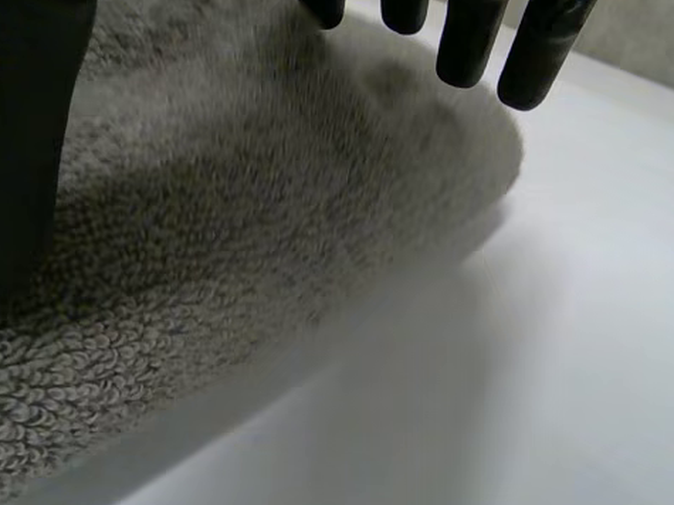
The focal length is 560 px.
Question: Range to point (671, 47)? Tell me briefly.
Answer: 57.0 centimetres from the camera.

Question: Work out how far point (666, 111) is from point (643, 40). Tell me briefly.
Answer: It comes to 10.1 centimetres.

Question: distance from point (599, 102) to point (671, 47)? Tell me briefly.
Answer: Roughly 12.6 centimetres in a straight line.

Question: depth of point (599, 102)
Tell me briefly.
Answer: Depth: 52.1 centimetres.

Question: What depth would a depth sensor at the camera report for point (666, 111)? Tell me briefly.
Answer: Approximately 53.1 centimetres.

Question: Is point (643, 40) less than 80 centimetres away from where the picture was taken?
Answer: yes

